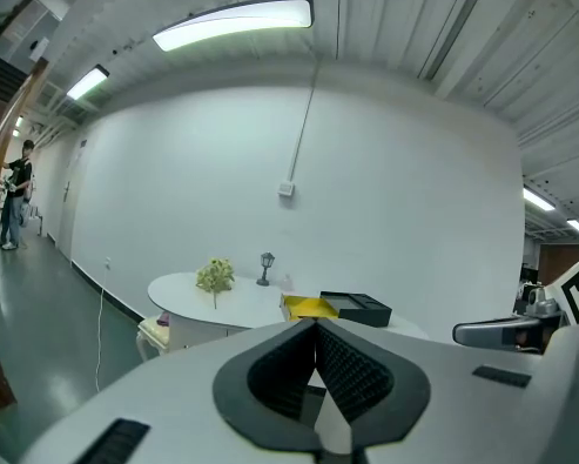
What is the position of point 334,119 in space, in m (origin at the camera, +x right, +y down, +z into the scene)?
(0.301, -0.806, 1.096)

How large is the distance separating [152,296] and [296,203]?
0.874m

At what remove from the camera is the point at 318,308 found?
0.756 meters

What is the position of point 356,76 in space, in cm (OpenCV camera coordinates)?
(51.4, -128.1, 109.4)

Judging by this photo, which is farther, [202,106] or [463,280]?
[202,106]

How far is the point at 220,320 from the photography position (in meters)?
0.530

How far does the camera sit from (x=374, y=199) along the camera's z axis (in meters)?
1.017

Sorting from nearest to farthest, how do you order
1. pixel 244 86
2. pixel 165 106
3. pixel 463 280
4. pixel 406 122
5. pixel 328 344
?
pixel 328 344
pixel 463 280
pixel 406 122
pixel 244 86
pixel 165 106

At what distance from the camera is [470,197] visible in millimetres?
891

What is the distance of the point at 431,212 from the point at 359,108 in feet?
2.975

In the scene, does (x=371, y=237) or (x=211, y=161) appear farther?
(x=211, y=161)

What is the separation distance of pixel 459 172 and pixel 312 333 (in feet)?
5.125

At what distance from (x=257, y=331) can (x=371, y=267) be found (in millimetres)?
1047

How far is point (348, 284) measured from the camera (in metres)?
1.008

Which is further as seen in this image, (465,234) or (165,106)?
(165,106)

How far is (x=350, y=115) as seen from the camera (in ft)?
3.540

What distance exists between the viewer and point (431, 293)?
907mm

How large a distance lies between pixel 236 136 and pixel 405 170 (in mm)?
1231

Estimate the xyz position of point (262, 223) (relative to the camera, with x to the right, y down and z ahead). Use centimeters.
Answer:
(-17.3, -5.2, 112.3)

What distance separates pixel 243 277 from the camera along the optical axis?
3.486ft

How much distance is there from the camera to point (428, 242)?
3.073ft

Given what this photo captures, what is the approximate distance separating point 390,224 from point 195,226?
1.316m

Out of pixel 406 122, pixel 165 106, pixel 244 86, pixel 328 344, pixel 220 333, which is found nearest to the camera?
pixel 328 344
